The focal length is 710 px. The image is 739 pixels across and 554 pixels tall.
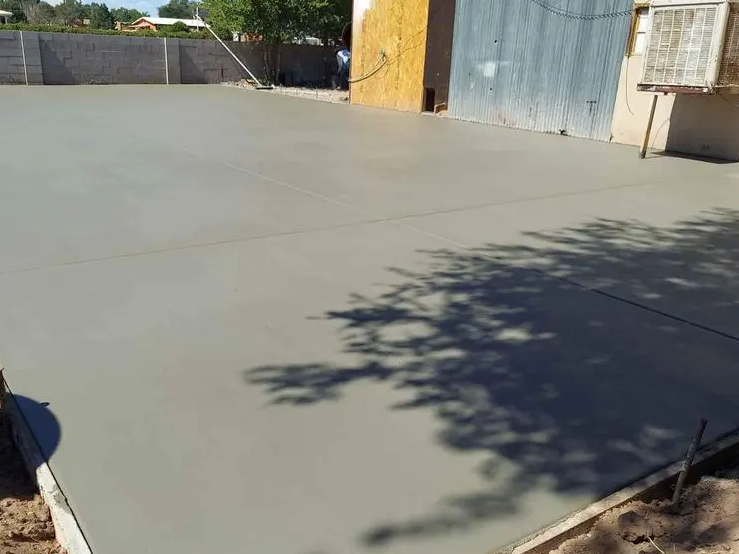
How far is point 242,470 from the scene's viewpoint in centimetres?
257

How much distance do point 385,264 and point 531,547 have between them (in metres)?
2.83

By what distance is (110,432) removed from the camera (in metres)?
2.76

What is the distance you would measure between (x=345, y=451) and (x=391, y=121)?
11446 millimetres

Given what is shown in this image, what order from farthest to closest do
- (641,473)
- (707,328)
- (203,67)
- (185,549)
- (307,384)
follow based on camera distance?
(203,67) → (707,328) → (307,384) → (641,473) → (185,549)

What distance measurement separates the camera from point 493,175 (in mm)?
8319

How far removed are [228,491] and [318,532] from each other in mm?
377

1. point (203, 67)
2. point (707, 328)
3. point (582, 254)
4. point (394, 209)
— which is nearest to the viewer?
point (707, 328)

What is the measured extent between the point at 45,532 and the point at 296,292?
217 cm

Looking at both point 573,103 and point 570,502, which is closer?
point 570,502

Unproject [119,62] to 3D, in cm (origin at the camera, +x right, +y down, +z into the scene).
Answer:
(-762, -654, 2154)

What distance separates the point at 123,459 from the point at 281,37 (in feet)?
72.4

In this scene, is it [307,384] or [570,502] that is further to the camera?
[307,384]

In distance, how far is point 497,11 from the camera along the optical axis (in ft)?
43.3

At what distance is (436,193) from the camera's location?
715 centimetres

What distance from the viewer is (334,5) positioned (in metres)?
22.7

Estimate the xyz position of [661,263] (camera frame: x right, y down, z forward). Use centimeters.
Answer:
(208, -9, 520)

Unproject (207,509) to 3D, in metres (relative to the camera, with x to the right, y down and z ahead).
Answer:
(-0.54, 0.78, 2.34)

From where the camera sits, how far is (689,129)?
1047 centimetres

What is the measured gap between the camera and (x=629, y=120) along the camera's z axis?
1129 centimetres

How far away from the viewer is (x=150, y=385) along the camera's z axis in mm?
3116

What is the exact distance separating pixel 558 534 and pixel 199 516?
1165mm

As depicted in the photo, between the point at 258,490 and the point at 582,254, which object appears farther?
the point at 582,254
